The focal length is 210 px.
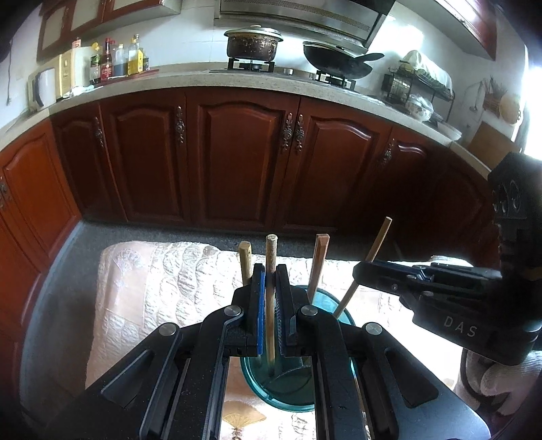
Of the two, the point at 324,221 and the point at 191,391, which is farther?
the point at 324,221

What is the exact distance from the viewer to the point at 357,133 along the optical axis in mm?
714

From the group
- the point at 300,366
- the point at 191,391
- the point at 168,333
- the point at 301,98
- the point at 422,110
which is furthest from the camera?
the point at 422,110

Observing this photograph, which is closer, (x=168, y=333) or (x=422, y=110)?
(x=168, y=333)

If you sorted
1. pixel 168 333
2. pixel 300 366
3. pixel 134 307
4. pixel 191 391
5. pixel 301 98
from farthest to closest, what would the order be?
pixel 301 98, pixel 134 307, pixel 300 366, pixel 168 333, pixel 191 391

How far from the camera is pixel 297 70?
94.4 centimetres

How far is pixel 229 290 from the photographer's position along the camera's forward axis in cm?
29.4

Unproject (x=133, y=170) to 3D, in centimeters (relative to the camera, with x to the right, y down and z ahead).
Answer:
(-59.2, -22.9, 76.6)

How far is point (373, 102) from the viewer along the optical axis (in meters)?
0.616

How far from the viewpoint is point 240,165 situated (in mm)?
803

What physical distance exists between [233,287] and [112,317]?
0.664ft

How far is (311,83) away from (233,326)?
2.418ft

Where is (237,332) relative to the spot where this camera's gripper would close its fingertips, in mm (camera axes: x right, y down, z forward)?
(-11, 8, -59)

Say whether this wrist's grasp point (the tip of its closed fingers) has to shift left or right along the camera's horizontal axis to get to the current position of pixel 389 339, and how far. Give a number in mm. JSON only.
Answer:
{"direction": "right", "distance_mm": 44}

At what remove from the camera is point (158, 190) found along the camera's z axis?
85.3 cm

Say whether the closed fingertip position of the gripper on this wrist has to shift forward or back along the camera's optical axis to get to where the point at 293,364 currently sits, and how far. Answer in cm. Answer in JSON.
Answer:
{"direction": "forward", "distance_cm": 4.0}

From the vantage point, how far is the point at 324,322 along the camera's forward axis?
0.235 ft

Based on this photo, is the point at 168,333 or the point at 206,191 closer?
the point at 168,333

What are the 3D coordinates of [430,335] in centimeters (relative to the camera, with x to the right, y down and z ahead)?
(33.2, 23.2, 28.2)

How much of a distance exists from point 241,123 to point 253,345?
74.0cm

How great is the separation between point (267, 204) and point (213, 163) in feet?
0.995

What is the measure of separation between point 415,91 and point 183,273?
1408 millimetres

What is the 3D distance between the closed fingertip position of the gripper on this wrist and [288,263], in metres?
0.197

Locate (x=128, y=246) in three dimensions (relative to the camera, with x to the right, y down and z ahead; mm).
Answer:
(-239, 43, 301)

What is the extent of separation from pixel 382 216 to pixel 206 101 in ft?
3.284

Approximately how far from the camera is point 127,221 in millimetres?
966

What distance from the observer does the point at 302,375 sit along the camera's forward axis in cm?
17.4
